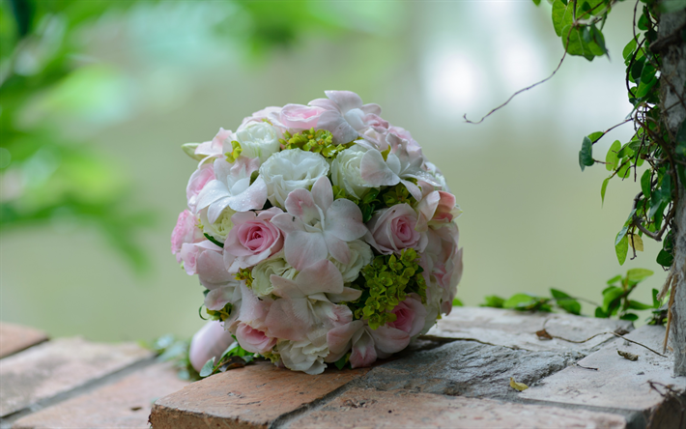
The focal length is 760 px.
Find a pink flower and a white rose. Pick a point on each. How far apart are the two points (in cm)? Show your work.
Pink flower: pixel (318, 225), depth ≈ 59.4 cm
White rose: pixel (291, 173), depth ≈ 60.7 cm
Offset in the image plane ≈ 4.7 cm
Depth offset = 60.7 − 59.4 = 1.3 cm
Straight-line distance = √(offset in the image plane² + depth offset²) = √(4.7² + 1.3²) = 4.9 cm
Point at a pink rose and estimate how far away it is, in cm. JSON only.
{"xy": [251, 239], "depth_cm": 60.0}
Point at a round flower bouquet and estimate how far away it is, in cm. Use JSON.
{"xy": [320, 233], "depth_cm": 59.1}
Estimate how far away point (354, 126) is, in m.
0.647
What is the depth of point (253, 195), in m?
0.594
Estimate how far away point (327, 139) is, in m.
0.618
